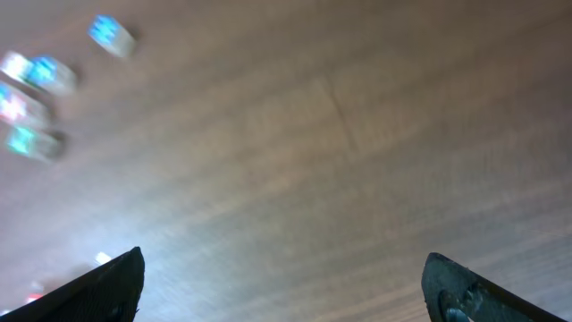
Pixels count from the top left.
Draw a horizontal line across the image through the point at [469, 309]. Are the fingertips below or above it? above
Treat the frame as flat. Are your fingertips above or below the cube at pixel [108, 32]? below
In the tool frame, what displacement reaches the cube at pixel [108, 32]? left 8.9 inches / up 2.6 inches / forward 12.9 inches
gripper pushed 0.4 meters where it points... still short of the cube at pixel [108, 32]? no
